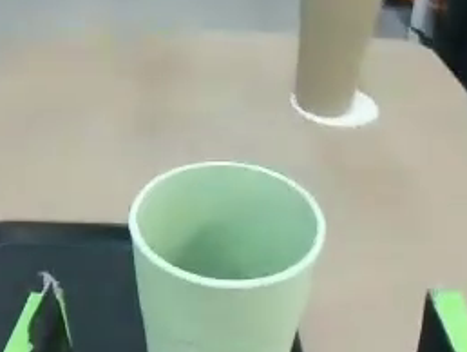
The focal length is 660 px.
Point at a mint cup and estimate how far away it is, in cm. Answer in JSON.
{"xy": [227, 234], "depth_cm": 33.6}
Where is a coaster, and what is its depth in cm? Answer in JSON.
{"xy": [364, 111], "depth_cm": 71.3}
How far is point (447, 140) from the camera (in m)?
0.673
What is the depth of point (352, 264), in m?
0.502
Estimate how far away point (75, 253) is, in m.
0.483
